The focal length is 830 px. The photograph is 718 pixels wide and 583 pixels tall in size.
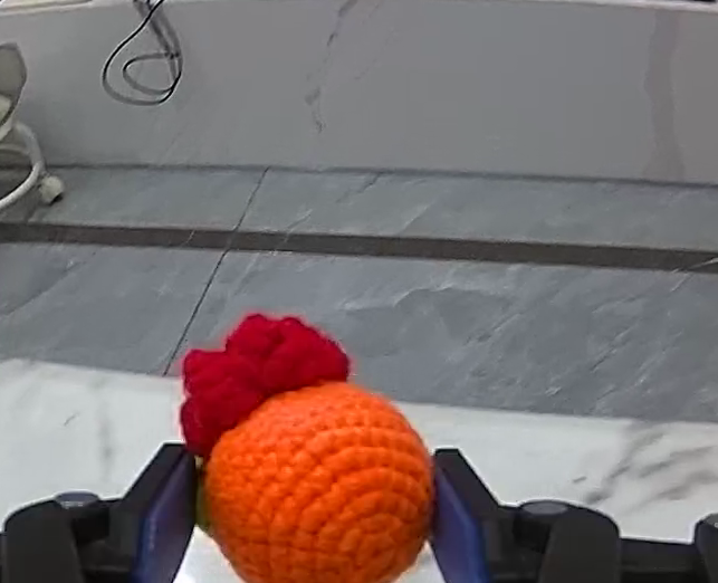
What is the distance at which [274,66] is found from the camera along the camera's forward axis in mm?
1329

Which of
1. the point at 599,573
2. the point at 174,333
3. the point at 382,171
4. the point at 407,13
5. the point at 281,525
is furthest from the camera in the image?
the point at 382,171

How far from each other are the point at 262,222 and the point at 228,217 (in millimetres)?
64

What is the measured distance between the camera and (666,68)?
4.022 feet

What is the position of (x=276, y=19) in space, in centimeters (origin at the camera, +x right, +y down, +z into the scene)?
(-12.9, -43.1, 128.2)

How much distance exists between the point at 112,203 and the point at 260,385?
1.321 m

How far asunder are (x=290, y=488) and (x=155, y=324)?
102.4cm

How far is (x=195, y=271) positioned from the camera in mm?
1197

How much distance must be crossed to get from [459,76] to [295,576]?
1.244 m

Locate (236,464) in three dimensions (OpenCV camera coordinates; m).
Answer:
(-0.018, 0.026, 0.123)

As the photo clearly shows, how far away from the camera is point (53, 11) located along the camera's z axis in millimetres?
1319

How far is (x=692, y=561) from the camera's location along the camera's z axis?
8.9cm

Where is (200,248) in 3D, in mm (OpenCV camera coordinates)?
(-238, -65, 1249)

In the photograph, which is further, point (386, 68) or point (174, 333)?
point (386, 68)

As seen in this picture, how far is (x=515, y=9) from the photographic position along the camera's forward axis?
1214 millimetres

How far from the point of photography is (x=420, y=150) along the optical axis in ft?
4.517

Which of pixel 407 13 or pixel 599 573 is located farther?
pixel 407 13

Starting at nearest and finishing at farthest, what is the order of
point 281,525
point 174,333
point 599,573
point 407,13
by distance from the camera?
1. point 599,573
2. point 281,525
3. point 174,333
4. point 407,13

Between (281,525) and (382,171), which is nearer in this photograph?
(281,525)

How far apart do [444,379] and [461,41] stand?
0.561 metres

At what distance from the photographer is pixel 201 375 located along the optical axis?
133 millimetres

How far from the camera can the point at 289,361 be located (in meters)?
0.132

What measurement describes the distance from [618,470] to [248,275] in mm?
901
